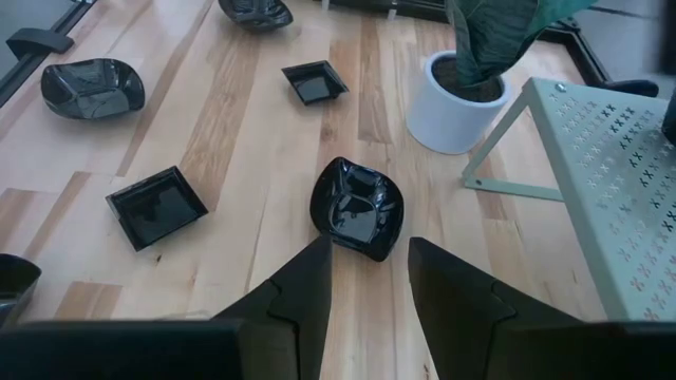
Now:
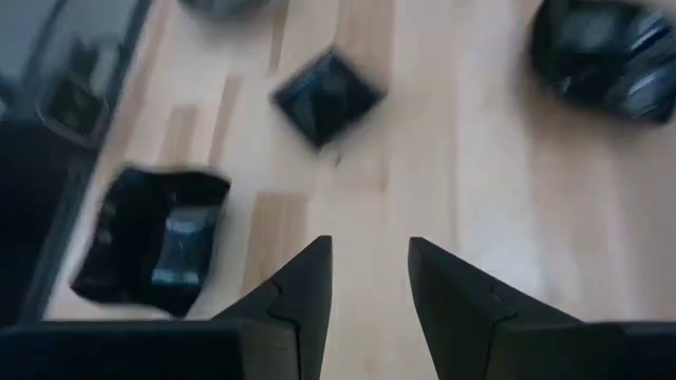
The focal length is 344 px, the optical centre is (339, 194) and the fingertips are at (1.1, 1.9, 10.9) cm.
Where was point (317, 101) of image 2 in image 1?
[151, 208]
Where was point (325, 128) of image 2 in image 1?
[152, 232]
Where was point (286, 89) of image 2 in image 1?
[127, 193]
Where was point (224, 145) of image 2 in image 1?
[50, 235]
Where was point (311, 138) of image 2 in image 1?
[138, 239]
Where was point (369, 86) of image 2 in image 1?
[196, 203]
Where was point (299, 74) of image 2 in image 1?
[141, 184]
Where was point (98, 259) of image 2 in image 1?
out of view
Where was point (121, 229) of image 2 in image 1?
out of view
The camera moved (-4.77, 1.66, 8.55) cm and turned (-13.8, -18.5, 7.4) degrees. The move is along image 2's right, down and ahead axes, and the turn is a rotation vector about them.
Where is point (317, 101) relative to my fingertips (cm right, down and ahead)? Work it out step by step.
Match in image 1: (151, 208)
Lens distortion: small
Without the rotation = (151, 208) rotated by (13.8, 18.5, -7.4) degrees = (274, 142)
Parallax in x = 274 - 317 = -43 px
Pixels from centre = 274 - 339 = -65 px
Depth = (focal length * move right - pixels from centre * move ahead) / parallax = (344 * (-4.77) - (-65) * 8.55) / (-43) = (-1640.88 - (-555.75)) / (-43) = -1085.13 / (-43) = 25.2 cm
Right of the camera = (x - centre x) * depth / focal length = (317 - 339) * 25.2 / 344 = -1.6 cm
Down from the camera = (y - centre y) * depth / focal length = (101 - 194) * 25.2 / 344 = -6.8 cm
From the fingertips = (right, down, depth) - fingertips = (-1.6, -6.8, 25.2) - (1.1, 1.9, 10.9) = (-2.7, -8.7, 14.3) cm
Would closing now pinch that exact spot? no
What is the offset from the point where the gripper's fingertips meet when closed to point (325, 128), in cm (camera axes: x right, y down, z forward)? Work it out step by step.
Match in image 1: (152, 232)
Lens distortion: small
Without the rotation = (152, 232) rotated by (13.8, 18.5, -7.4) degrees = (279, 163)
Parallax in x = 279 - 325 = -46 px
Pixels from centre = 279 - 339 = -60 px
Depth = (focal length * move right - pixels from centre * move ahead) / parallax = (344 * (-4.77) - (-60) * 8.55) / (-46) = (-1640.88 - (-513)) / (-46) = -1127.88 / (-46) = 24.5 cm
Right of the camera = (x - centre x) * depth / focal length = (325 - 339) * 24.5 / 344 = -1.0 cm
Down from the camera = (y - centre y) * depth / focal length = (128 - 194) * 24.5 / 344 = -4.7 cm
From the fingertips = (right, down, depth) - fingertips = (-1.0, -4.7, 24.5) - (1.1, 1.9, 10.9) = (-2.1, -6.6, 13.6) cm
Would closing now pinch that exact spot? no
